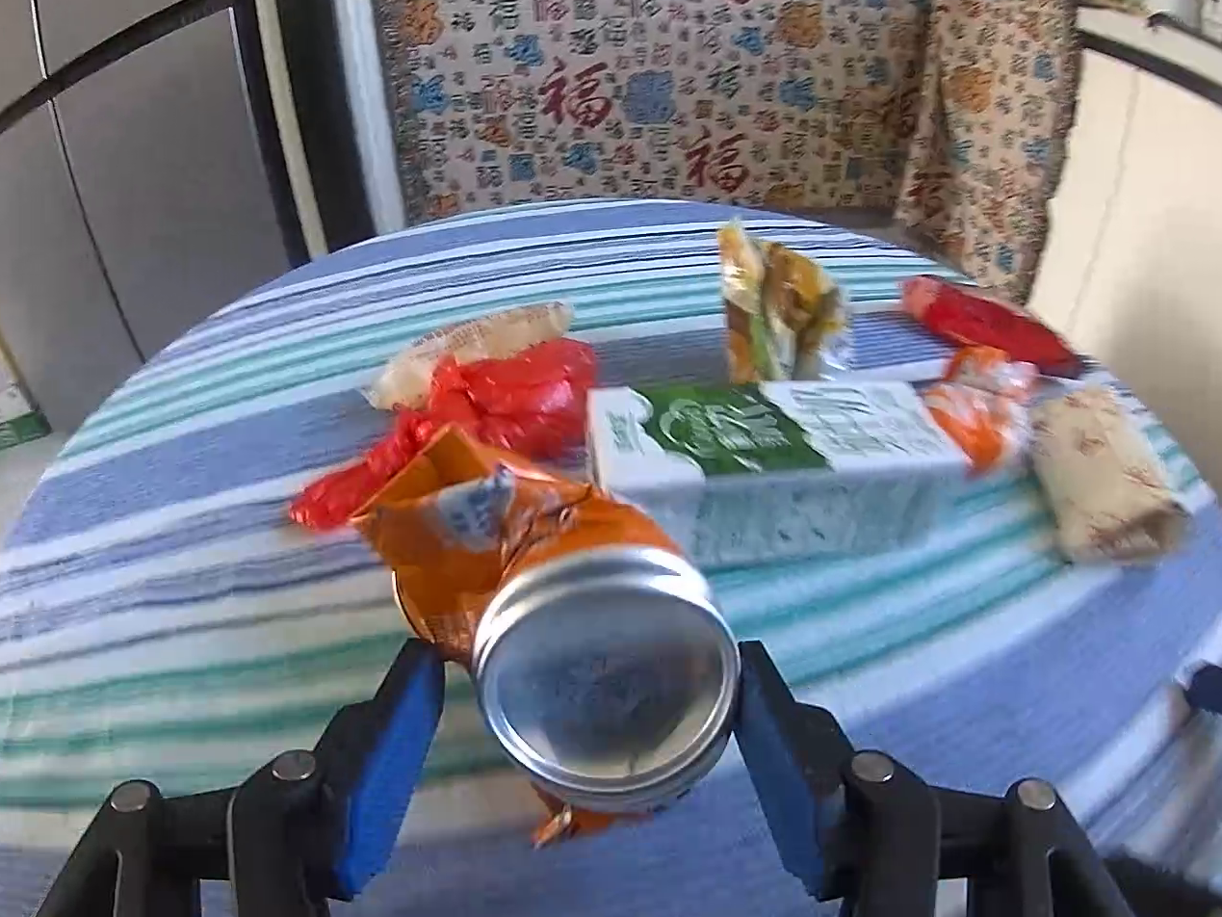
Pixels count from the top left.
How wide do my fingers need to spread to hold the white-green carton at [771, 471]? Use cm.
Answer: 5.7 cm
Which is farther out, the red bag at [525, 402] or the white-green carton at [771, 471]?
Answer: The farther one is the red bag.
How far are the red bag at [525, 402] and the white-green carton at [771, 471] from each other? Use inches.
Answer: Estimated: 3.2 in.
